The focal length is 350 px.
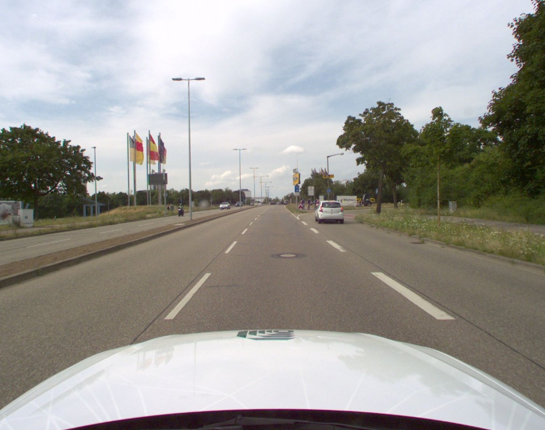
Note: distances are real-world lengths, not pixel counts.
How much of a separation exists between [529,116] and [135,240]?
17.7 metres

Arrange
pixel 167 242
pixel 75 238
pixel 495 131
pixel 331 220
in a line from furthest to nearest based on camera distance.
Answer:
pixel 331 220 > pixel 75 238 > pixel 495 131 > pixel 167 242

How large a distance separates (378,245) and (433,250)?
1739 mm

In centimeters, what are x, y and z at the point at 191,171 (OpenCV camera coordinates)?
(-588, -309, 2472)

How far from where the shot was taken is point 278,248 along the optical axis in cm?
1134

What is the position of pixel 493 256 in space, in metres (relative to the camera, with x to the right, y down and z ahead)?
(5.54, 1.02, 8.98)

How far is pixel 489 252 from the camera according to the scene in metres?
9.25

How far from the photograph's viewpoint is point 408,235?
1466 centimetres

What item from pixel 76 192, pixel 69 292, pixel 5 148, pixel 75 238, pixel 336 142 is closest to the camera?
pixel 69 292

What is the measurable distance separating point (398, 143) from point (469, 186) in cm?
825

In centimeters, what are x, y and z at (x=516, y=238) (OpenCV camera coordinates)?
(610, 58, 896)

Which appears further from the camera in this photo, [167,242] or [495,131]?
[495,131]

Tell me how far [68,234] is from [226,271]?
19.3 m

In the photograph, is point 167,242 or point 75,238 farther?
point 75,238

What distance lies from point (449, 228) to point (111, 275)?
35.6 feet

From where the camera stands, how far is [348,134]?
2643cm

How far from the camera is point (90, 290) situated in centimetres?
606

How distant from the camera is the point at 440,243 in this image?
11772 millimetres

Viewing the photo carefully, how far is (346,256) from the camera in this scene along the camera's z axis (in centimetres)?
944

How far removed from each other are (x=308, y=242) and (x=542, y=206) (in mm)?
12960

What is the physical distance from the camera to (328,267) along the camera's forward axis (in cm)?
802

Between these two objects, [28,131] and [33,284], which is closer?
[33,284]

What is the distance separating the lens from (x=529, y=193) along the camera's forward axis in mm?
19148
